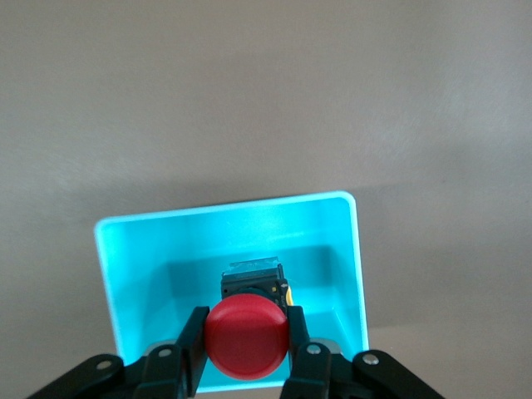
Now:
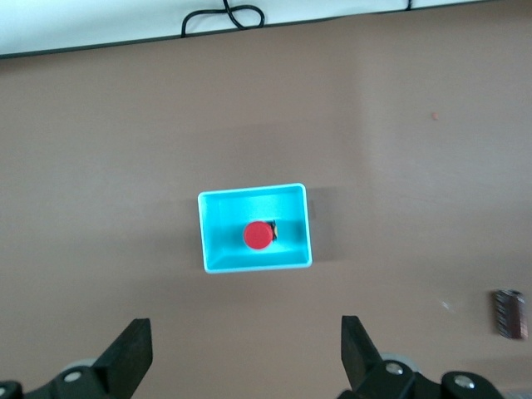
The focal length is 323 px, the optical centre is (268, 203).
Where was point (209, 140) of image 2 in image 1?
[129, 94]
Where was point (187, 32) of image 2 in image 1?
out of view
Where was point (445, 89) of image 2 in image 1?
out of view
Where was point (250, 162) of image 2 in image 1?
[219, 138]
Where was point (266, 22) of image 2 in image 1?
out of view
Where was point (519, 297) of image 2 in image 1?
out of view
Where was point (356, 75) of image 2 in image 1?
out of view
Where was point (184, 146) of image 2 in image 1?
[77, 108]
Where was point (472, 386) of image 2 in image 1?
on the gripper
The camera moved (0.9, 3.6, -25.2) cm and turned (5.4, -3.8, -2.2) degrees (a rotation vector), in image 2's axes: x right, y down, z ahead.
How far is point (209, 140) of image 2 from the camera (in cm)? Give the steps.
Same point in image 1: (129, 94)
Lens distortion: small
Corrected for the turn = (129, 94) rotated by (-5.4, 3.8, 2.2) degrees = (161, 125)
Parallax in x = 161 − 209 = -48 px
Pixels from centre = 161 − 268 = -107 px
Depth = (focal length × move right − pixels from centre × move ahead) ÷ parallax = (323 × 0.9 − (-107) × (-25.2)) ÷ (-48) = (290.7 − 2696.4) ÷ (-48) = -2405.7 ÷ (-48) = 50.1 cm
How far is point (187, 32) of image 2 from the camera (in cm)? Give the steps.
Same point in image 1: out of view, so can't triangulate
Depth by eye ≈ 50.4 cm
